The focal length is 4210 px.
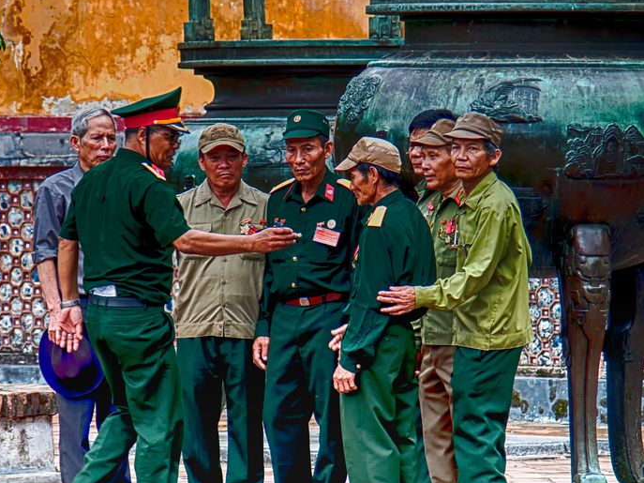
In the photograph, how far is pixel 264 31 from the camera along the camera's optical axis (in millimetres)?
25754

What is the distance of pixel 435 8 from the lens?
1813 centimetres

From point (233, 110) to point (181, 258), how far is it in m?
5.88

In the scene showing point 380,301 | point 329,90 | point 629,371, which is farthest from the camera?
point 329,90

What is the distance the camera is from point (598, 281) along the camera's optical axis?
17.6 metres

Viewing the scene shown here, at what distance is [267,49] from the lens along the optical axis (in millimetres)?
24233

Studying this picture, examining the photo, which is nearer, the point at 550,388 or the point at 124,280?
the point at 124,280

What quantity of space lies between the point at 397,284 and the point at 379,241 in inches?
7.2

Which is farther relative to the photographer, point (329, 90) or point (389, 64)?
point (329, 90)

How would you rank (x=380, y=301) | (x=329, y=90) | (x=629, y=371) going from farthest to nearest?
(x=329, y=90) → (x=629, y=371) → (x=380, y=301)

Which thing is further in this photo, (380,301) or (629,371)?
(629,371)

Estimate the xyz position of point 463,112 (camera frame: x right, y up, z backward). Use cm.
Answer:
(59, 54, -1772)

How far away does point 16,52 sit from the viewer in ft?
107

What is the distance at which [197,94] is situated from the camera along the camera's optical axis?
103ft

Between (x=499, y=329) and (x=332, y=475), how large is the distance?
5.22ft

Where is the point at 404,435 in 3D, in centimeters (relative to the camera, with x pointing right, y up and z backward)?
(32, -76, -1645)

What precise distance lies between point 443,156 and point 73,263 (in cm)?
169

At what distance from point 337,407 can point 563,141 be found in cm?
147

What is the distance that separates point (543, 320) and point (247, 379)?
9922 millimetres

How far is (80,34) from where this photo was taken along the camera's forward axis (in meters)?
32.4

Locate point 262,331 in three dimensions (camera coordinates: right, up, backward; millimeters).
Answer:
(-255, -389, -18206)

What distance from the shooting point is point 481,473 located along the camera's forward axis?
54.0ft

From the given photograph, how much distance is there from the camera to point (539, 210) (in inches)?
697
